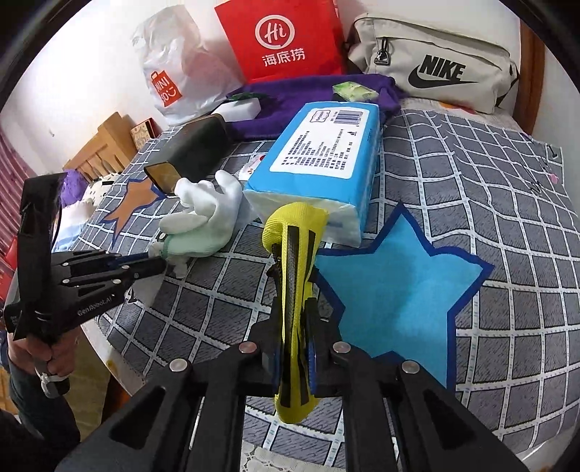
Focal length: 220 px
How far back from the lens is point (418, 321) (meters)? Close to 0.130 meters.
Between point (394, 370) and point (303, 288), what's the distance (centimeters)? About 5.6 centimeters, straight-line.
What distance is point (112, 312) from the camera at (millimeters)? The camera is 197 millimeters from point (112, 312).
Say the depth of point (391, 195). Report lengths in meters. It's roughly 0.197 meters from the lens.
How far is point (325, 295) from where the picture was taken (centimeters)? Around 16.0 centimeters.
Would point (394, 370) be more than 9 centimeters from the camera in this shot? no
